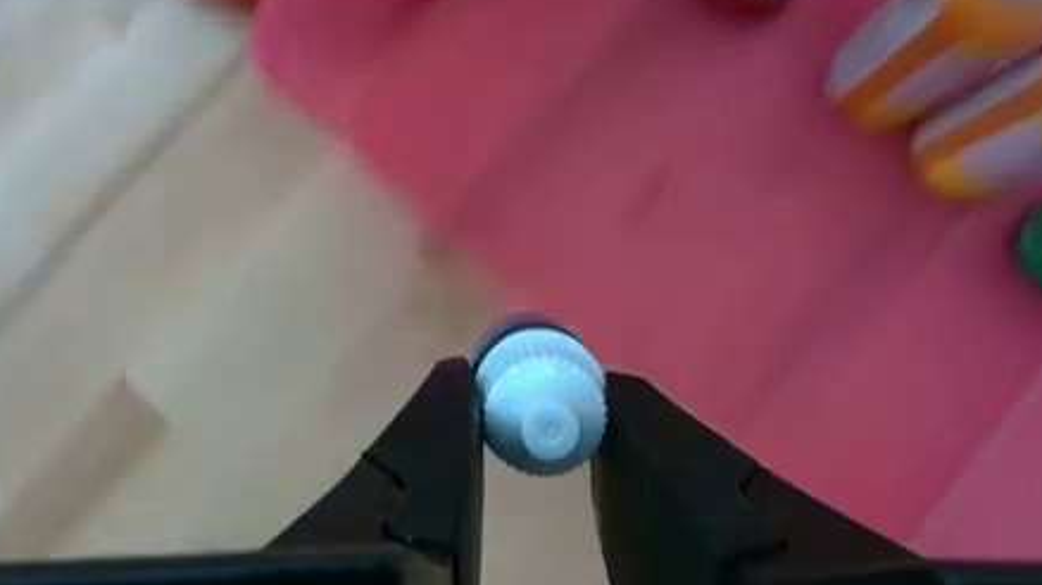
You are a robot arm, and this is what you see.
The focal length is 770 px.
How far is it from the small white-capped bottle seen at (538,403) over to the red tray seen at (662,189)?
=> about 192 mm
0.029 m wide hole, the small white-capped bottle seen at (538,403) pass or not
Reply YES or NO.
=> YES
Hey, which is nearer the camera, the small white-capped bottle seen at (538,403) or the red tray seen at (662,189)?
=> the small white-capped bottle
